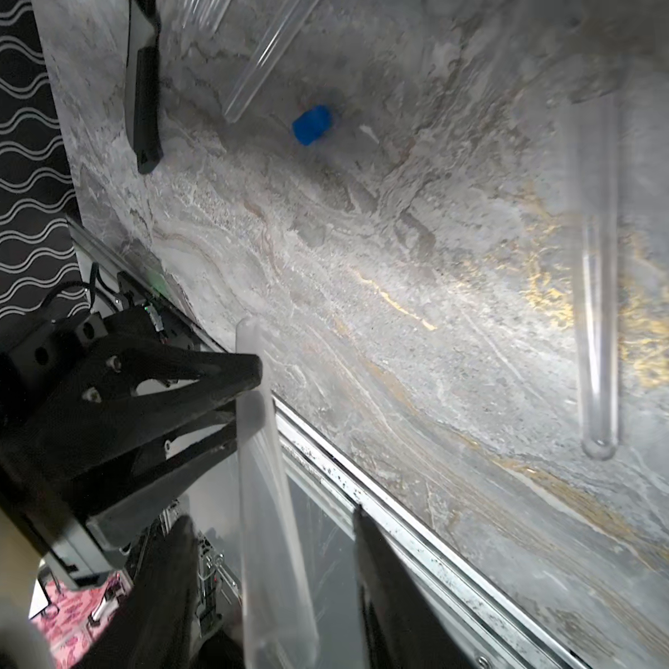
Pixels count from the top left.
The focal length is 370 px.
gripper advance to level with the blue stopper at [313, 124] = 18.8 centimeters
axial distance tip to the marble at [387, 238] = 16.2 centimeters
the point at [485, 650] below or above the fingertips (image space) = below
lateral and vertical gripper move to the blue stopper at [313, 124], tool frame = 1.8 centimeters to the right, 8.9 centimeters up
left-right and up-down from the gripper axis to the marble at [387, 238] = 6.3 centimeters to the right, 3.2 centimeters up
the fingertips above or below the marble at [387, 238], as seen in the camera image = below
